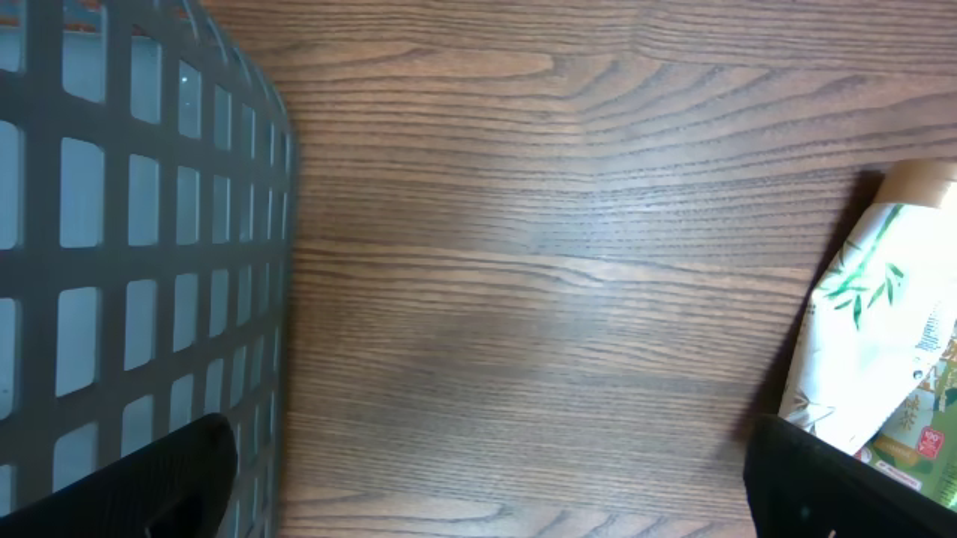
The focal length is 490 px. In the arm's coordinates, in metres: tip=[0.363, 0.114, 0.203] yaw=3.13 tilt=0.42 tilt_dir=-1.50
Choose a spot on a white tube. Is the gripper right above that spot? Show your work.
White tube: pixel (866, 336)
Spot straight below the gripper: (492, 312)
Error right in the image: about 0.206 m
Error up in the image: about -0.007 m
Image right, in the arm's axes = (cos(yaw), sin(yaw)) = (cos(3.13), sin(3.13)) = (-1.000, 0.012)
Image up, in the arm's axes = (-sin(yaw), cos(yaw)) = (-0.012, -1.000)
Move = error right * image right + error up * image up = 0.206 * (-1.000, 0.012) + (-0.007) * (-0.012, -1.000) = (-0.206, 0.009) m
New position = tip + move = (0.363, 0.114) + (-0.206, 0.009) = (0.157, 0.123) m
Distance to move = sqrt((-0.206)^2 + 0.009^2) = 0.206 m
Lined up (within 0.02 m)? 0.206 >= 0.02, so no
